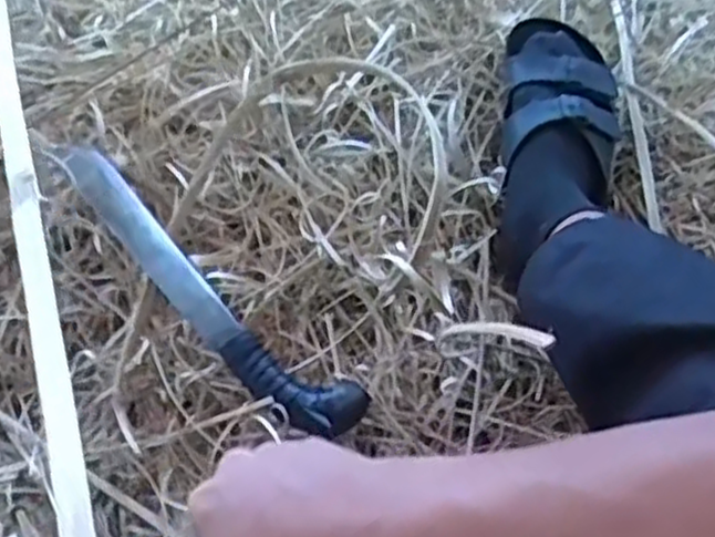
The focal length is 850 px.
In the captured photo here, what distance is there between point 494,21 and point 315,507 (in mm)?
620

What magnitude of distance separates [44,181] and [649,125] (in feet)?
1.886

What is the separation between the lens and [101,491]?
0.724m

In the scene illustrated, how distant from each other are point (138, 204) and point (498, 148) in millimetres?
335

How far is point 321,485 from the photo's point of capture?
37.6 cm

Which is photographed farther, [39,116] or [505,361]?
[39,116]

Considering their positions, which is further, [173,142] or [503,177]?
[173,142]

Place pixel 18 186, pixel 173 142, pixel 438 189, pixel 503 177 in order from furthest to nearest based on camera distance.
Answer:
pixel 173 142
pixel 503 177
pixel 438 189
pixel 18 186

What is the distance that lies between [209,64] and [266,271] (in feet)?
0.747

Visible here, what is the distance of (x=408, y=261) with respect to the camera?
65.8 cm

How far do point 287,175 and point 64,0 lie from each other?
342 millimetres

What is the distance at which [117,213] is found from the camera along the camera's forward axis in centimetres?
76.4

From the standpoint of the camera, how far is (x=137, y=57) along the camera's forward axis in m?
0.823

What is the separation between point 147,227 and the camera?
0.756 m

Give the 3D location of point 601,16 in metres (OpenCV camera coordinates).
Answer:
(0.248, -0.257, 0.859)

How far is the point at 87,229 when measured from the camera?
786 mm

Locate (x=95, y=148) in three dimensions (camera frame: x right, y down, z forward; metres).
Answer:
(-0.248, -0.113, 0.805)

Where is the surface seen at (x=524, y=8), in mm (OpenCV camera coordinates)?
(171, -267, 867)

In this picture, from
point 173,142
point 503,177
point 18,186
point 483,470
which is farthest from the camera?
point 173,142

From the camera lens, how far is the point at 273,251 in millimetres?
770

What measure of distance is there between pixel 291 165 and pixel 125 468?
1.016 feet

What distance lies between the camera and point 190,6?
863 mm

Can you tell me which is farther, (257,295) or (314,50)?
(314,50)
